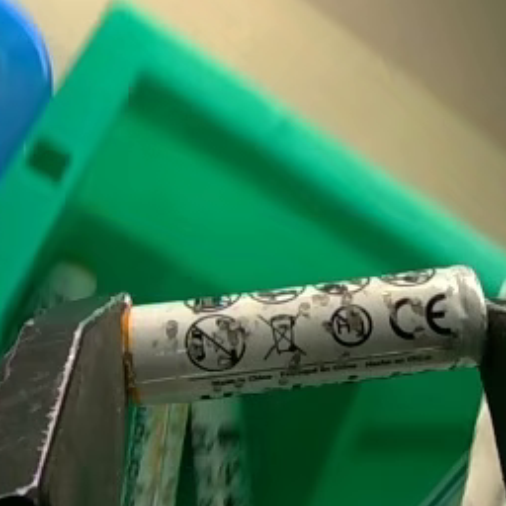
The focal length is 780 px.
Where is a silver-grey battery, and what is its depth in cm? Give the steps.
Location: (406, 323)
Opposite edges: (300, 287), (312, 383)
Apparent size = sqrt((312 - 300)^2 + (383 - 287)^2) = 97 px
Physical size: about 1.3 cm
Depth = focal length * physical size / apparent size = 780 * 1.3 / 97 = 10.5 cm
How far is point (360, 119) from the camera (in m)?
0.246
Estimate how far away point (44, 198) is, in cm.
12.3
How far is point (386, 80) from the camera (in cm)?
25.3
